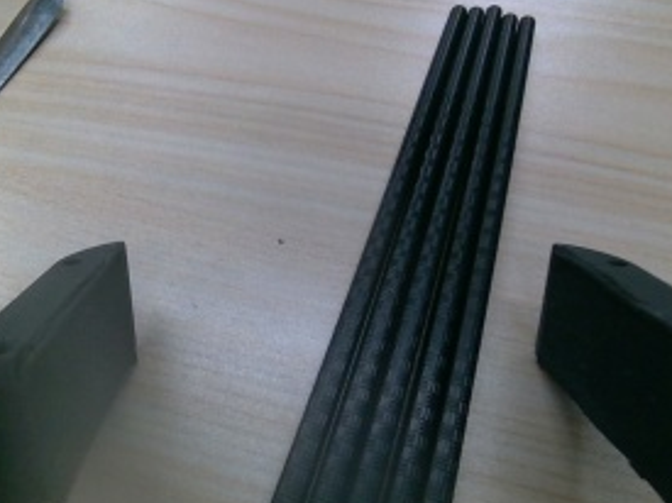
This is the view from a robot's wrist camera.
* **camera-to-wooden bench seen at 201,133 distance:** 0.127 m
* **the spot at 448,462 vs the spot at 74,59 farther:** The spot at 74,59
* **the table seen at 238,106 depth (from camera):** 0.132 m
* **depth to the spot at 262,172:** 0.123 m
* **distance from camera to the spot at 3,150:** 0.120 m
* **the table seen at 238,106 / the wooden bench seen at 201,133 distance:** 0.012 m
